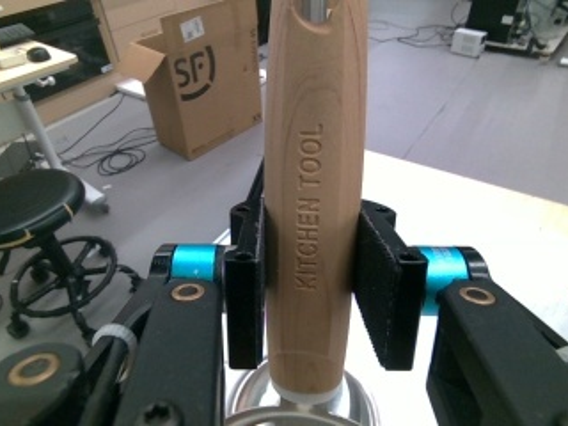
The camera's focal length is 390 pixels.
The camera is separated from the spot at (135, 212) by 1.60 m.
The camera is separated from the spot at (394, 119) by 2.11 m.
The camera is separated from the spot at (181, 102) by 1.70 m.
The camera is separated from the spot at (194, 39) by 1.62 m.
The camera is separated from the spot at (212, 185) by 1.73 m.
